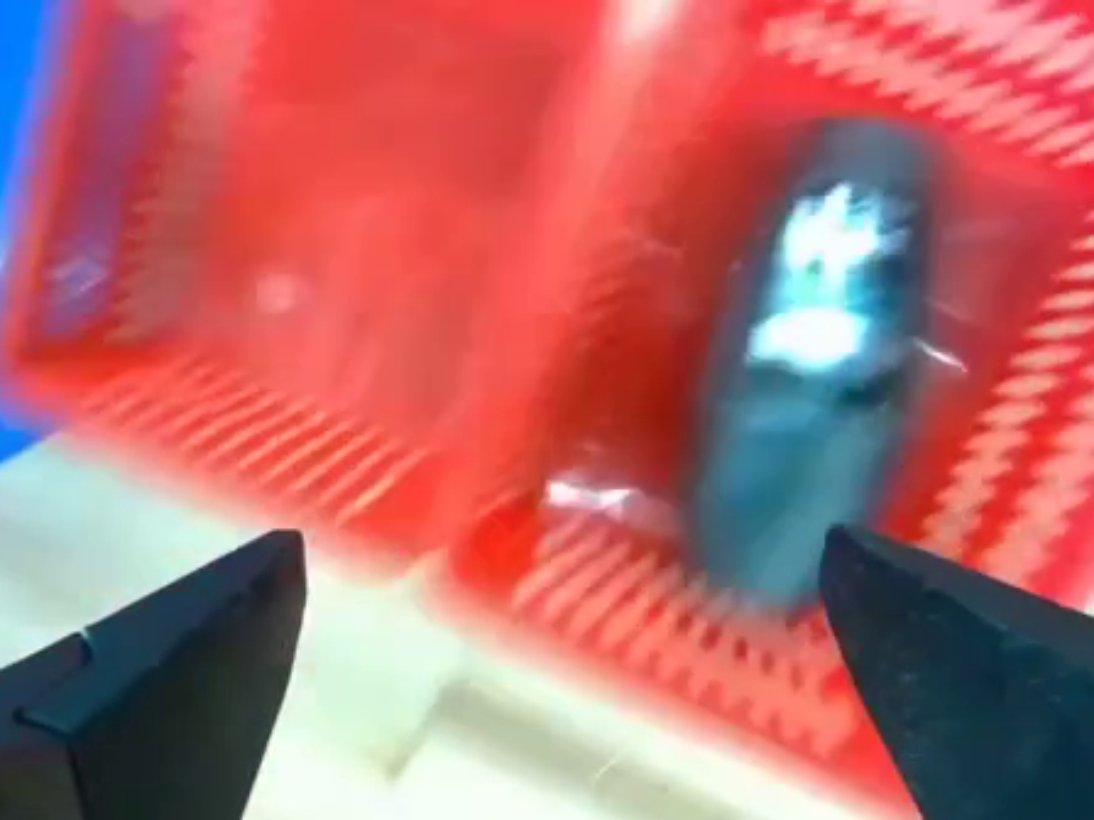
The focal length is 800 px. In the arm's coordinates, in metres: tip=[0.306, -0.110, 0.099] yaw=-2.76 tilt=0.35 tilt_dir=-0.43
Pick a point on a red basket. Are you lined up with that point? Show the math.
Red basket: pixel (1002, 368)
Spot straight below the gripper: (646, 473)
Gap right in the image ≈ 0.082 m
Gap up in the image ≈ 0.027 m
Image right, in the arm's axes = (cos(yaw), sin(yaw)) = (cos(-2.76), sin(-2.76)) = (-0.928, -0.372)
Image up, in the arm's axes = (-sin(yaw), cos(yaw)) = (0.372, -0.928)
Move = gap right × image right + gap up × image up = 0.082 × (-0.928, -0.372) + 0.027 × (0.372, -0.928) = (-0.066, -0.056) m
Target = tip + move = (0.306, -0.110) + (-0.066, -0.056) = (0.240, -0.166) m
Distance to move = √((-0.066)² + (-0.056)²) = 0.087 m
Lined up (within 0.02 m)? 0.087 ≥ 0.02, so no
